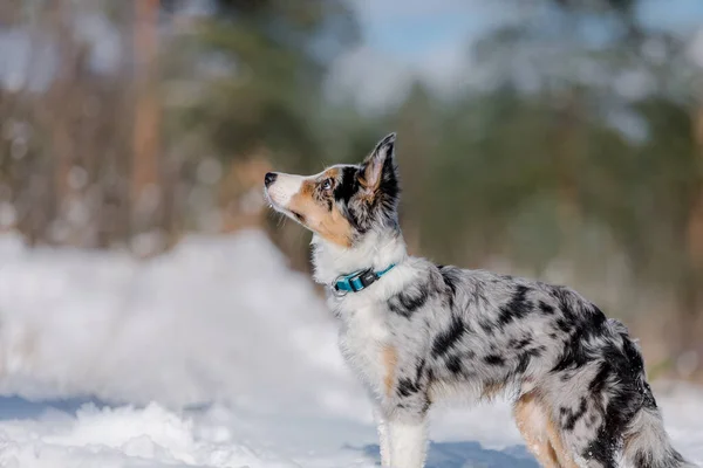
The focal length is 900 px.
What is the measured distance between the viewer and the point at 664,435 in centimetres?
498

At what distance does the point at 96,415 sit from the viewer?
6.07 metres

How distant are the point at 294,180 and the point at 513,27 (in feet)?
38.7

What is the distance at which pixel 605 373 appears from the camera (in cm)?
493

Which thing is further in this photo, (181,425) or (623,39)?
(623,39)

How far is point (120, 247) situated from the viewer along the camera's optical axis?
1386cm

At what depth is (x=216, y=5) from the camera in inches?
617

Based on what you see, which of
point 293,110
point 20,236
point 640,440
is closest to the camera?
point 640,440

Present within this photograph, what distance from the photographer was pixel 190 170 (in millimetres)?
15391

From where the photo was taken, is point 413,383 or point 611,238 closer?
point 413,383

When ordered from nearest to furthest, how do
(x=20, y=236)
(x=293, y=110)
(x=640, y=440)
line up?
(x=640, y=440), (x=20, y=236), (x=293, y=110)

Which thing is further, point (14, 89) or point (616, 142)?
point (616, 142)

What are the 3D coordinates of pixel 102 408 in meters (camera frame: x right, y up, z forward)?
(-1.83, -1.28, 6.62)

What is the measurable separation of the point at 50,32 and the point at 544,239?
8805 millimetres

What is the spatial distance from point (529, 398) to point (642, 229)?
1213 centimetres

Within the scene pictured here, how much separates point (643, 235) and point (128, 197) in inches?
360

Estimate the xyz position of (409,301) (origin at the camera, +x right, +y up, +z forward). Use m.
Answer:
(0.33, -0.38, 5.15)

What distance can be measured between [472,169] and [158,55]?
19.5 ft

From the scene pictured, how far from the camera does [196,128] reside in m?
15.4

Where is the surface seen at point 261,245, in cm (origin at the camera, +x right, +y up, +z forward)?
(-128, -16, 1291)

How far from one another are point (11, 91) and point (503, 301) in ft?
34.3

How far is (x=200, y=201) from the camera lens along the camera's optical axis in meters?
14.7

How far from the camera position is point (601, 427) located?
192 inches
